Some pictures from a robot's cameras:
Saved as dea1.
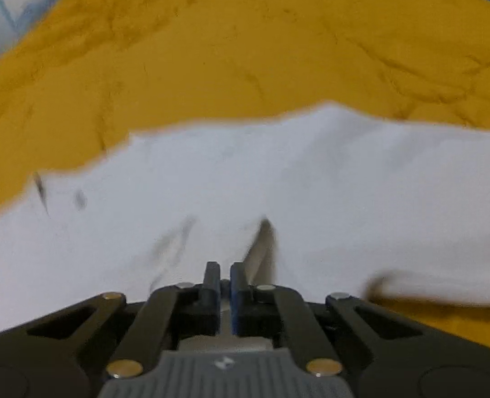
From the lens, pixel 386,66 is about 33.7 cm away.
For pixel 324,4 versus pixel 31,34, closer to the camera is pixel 324,4.
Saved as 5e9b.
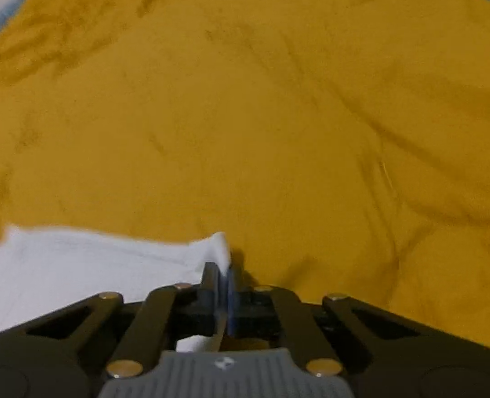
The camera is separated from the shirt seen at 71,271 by 21.9 cm.
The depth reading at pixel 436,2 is 32.1 cm.
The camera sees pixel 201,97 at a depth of 30.3 cm.
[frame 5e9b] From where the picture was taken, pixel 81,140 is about 33.4 cm away.
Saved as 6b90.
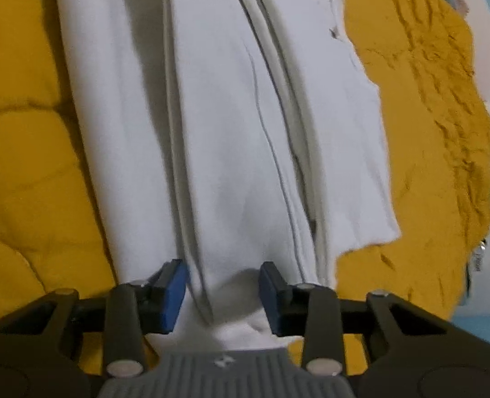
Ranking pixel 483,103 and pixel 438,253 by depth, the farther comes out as pixel 483,103.
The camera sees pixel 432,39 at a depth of 116.7 cm.
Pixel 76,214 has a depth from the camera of 13.6 cm.
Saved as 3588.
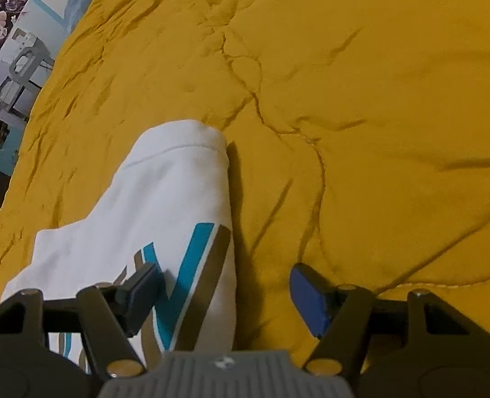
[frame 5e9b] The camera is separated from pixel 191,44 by 40.0 cm.
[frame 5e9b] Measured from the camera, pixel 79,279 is 21.1 cm away.
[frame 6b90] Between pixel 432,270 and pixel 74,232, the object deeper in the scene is pixel 432,270.
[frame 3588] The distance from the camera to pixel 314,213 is 15.3 cm.
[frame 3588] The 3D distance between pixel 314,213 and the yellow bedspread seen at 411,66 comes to 8.9 cm.
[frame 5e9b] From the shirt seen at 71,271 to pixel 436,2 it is 48.0 cm.
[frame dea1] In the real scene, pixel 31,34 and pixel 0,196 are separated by 103.7 cm, point to point.
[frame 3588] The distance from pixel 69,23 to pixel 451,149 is 142.3 cm.
